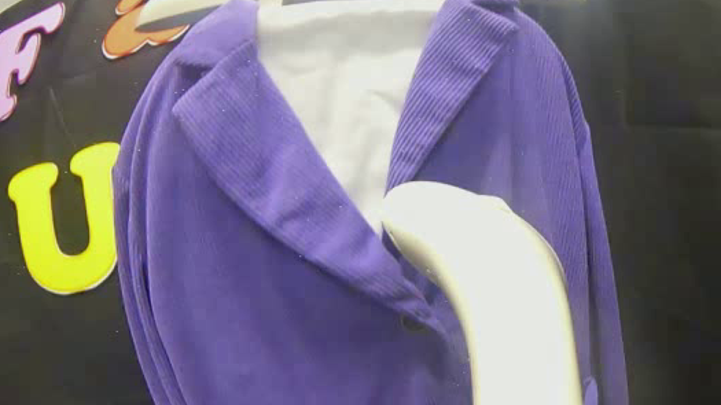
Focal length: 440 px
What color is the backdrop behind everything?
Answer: Black
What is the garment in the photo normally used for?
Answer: Wearing over the upper body
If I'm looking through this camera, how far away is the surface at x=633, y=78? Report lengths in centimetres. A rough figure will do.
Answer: Approx. 70 cm
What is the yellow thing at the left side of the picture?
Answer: A letter U
